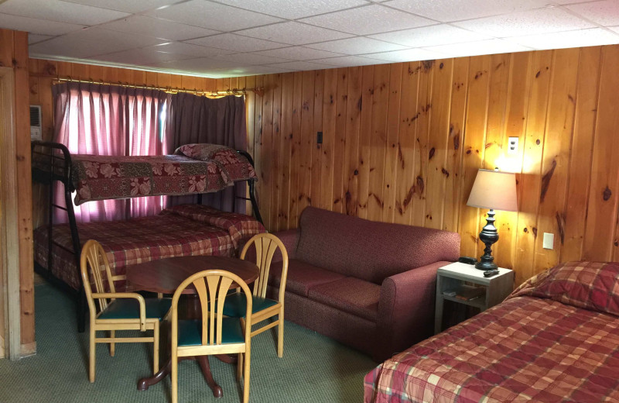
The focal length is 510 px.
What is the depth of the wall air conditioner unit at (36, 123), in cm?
478.5
